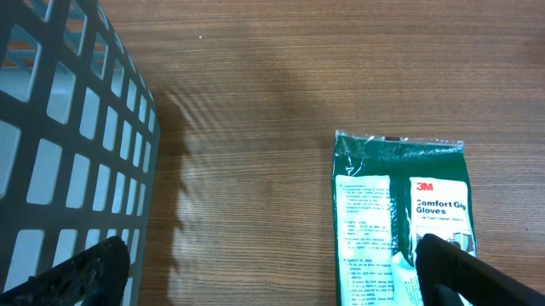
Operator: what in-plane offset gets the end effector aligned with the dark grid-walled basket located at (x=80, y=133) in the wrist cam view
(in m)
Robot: 0.10 to the left; 0.02 up
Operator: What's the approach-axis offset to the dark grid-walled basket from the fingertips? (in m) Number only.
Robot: 0.06
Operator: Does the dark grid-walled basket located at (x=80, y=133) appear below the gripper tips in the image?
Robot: no
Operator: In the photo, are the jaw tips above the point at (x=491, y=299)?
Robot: yes
